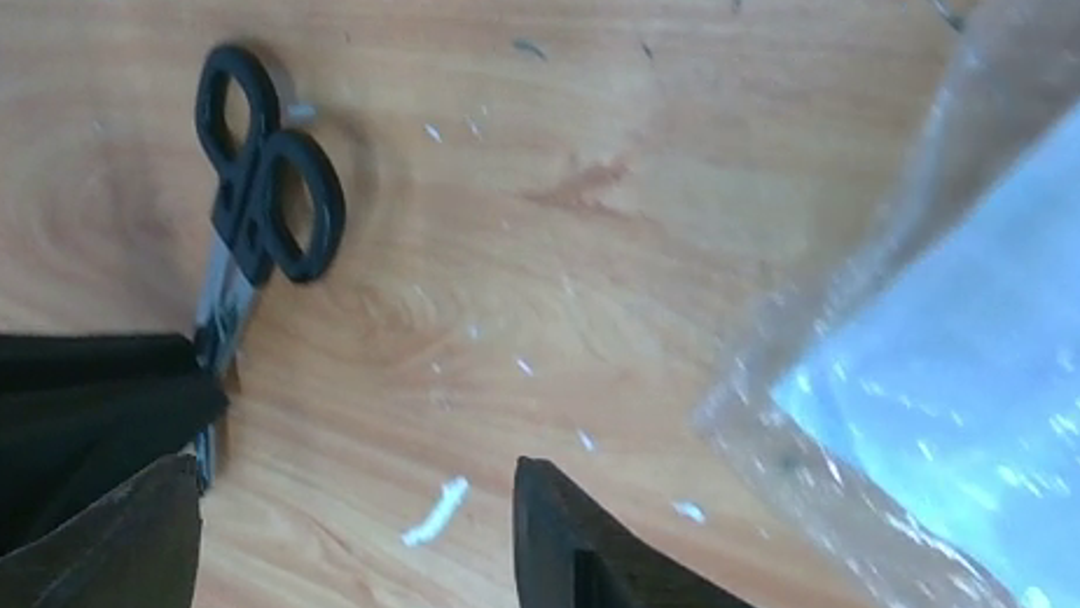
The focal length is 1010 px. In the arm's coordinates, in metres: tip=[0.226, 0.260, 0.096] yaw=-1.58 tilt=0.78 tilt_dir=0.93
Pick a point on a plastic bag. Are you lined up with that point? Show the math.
Plastic bag: pixel (1053, 410)
Spot straight below the gripper: (608, 319)
Offset right in the image ≈ 0.078 m
Offset up in the image ≈ 0.007 m (measured in the arm's xy plane; from this camera angle, the point appears below the landing spot)
Image right, in the arm's axes = (cos(yaw), sin(yaw)) = (cos(-1.58), sin(-1.58)) = (-0.009, -1.000)
Image up, in the arm's axes = (-sin(yaw), cos(yaw)) = (1.000, -0.009)
Move = offset right · image right + offset up · image up = 0.078 · (-0.009, -1.000) + 0.007 · (1.000, -0.009) = (0.006, -0.078) m
New position = tip + move = (0.226, 0.260) + (0.006, -0.078) = (0.232, 0.182) m
Distance to move = √(0.006² + (-0.078)²) = 0.078 m
Lined up (within 0.02 m)? 0.078 ≥ 0.02, so no
